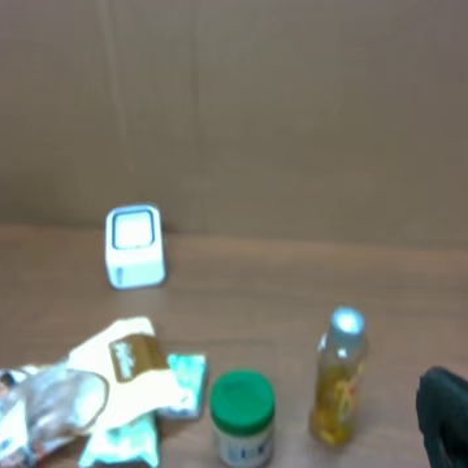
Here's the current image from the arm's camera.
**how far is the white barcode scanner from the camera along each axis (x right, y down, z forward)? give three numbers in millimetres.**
(-130, 35, 675)

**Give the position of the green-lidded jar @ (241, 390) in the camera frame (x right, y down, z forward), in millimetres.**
(25, 157, 417)

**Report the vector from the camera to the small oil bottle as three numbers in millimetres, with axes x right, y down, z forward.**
(120, 109, 393)

